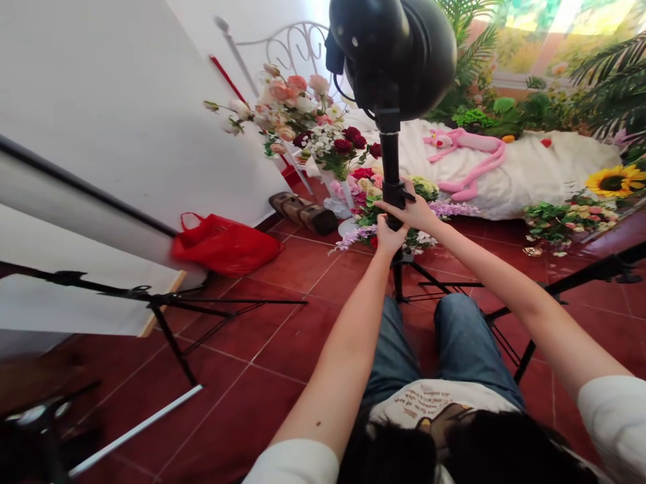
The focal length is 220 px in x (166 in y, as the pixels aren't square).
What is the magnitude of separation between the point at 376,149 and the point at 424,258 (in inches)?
38.83

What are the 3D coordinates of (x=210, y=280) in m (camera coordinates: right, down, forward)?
(-0.653, 0.323, 1.763)

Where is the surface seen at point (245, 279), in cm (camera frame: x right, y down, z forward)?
(-46.4, 32.8, 172.3)

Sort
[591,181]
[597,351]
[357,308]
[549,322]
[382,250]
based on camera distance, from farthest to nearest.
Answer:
[591,181] > [382,250] > [357,308] > [549,322] > [597,351]

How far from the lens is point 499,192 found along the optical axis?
1.092m

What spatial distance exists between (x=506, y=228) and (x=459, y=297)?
59.91 inches

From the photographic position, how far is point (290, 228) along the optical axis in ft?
6.743

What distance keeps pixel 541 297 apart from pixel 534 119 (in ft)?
7.619

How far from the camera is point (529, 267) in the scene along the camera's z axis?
1.097m

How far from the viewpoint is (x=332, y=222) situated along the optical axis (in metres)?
1.671

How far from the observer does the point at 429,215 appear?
13.44 inches

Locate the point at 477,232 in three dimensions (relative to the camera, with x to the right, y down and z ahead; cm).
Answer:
(111.4, -9.9, 134.6)

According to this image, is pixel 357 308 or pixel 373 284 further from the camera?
pixel 373 284

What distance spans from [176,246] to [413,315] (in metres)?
1.358

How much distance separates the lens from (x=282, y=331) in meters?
1.347

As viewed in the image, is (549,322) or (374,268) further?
(374,268)

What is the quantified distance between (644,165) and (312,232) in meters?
2.220

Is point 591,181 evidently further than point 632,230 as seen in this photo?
No

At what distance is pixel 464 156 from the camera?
1.335m

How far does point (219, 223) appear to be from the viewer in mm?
1534

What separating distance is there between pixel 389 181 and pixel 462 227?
4.341ft

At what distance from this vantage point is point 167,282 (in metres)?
1.268

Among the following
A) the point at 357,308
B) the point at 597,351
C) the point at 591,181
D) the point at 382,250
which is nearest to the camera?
the point at 597,351
